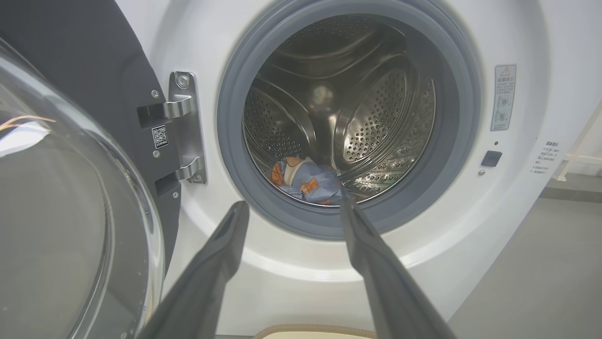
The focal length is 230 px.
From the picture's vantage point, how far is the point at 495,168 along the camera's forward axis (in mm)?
298

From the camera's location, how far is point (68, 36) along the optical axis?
125 mm

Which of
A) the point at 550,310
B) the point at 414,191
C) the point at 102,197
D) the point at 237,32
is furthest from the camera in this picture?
the point at 550,310

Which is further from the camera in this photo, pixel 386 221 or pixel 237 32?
pixel 386 221

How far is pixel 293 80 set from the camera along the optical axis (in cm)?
53.7

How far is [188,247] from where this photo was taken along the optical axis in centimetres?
32.7

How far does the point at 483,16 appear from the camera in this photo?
0.711 ft

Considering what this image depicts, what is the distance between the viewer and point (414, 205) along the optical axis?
0.325 metres

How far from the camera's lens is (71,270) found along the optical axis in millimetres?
151

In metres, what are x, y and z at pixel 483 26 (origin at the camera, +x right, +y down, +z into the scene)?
(0.185, -0.141, 0.221)

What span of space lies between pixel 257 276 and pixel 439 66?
379mm

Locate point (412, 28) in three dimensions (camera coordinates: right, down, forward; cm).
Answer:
(11.2, -13.7, 22.4)

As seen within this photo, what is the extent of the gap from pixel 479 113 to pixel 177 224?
37.4 centimetres

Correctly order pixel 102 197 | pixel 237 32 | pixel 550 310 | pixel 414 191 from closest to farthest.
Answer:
pixel 102 197 < pixel 237 32 < pixel 414 191 < pixel 550 310

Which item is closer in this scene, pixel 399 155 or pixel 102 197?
pixel 102 197

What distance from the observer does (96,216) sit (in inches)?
6.30

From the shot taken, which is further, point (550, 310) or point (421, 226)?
point (550, 310)

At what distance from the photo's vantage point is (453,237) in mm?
339

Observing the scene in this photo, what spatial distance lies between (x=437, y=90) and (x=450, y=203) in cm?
16.0

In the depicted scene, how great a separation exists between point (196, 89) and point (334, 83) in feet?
1.234

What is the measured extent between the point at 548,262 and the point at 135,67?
1178mm

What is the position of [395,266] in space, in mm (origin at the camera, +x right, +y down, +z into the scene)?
(26, 28, 63)

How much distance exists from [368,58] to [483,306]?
0.685 meters
